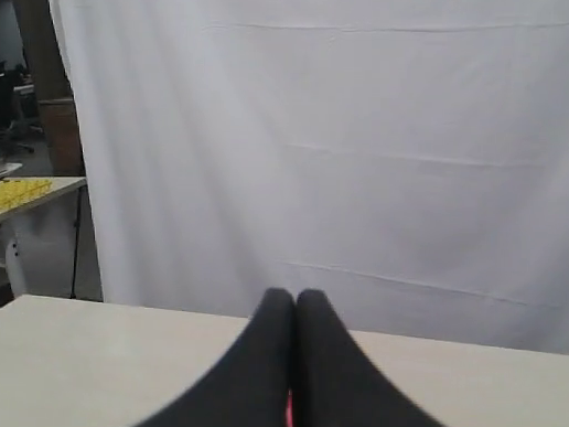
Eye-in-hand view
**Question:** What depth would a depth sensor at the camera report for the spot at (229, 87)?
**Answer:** 107.9 cm

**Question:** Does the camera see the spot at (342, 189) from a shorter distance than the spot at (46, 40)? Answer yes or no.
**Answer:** yes

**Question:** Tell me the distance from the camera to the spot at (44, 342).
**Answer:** 95.6 cm

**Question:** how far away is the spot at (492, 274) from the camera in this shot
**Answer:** 108.9 cm

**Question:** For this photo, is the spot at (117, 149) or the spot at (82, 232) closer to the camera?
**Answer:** the spot at (117, 149)

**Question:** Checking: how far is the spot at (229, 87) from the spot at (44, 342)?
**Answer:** 57.7 cm

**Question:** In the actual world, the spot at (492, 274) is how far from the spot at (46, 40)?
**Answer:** 259.7 cm

